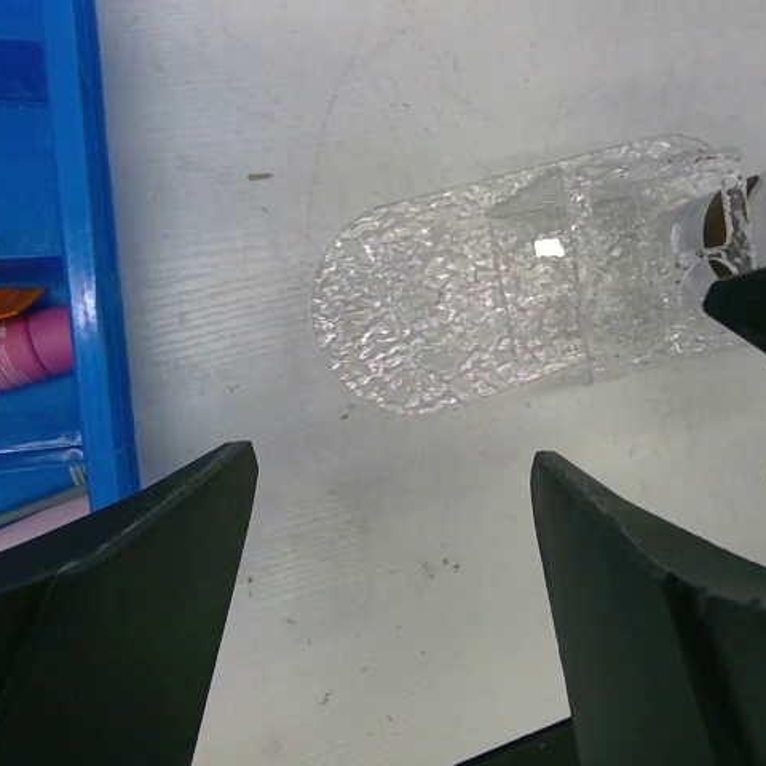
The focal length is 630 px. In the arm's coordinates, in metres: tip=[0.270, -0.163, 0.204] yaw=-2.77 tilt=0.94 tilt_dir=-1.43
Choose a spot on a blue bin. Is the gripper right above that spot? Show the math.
Blue bin: at (8, 206)
Going straight down, the gripper lands at: (298, 427)
Gap right in the image ≈ -0.136 m
Gap up in the image ≈ 0.101 m
Image right, in the arm's axes = (cos(yaw), sin(yaw)) = (cos(-2.77), sin(-2.77)) = (-0.932, -0.363)
Image up, in the arm's axes = (-sin(yaw), cos(yaw)) = (0.363, -0.932)
Move = gap right · image right + gap up · image up = -0.136 · (-0.932, -0.363) + 0.101 · (0.363, -0.932) = (0.163, -0.045) m
Target = tip + move = (0.270, -0.163) + (0.163, -0.045) = (0.433, -0.208) m
Distance to move = √(0.163² + (-0.045)²) = 0.169 m
Lined up (within 0.02 m)? 0.169 ≥ 0.02, so no
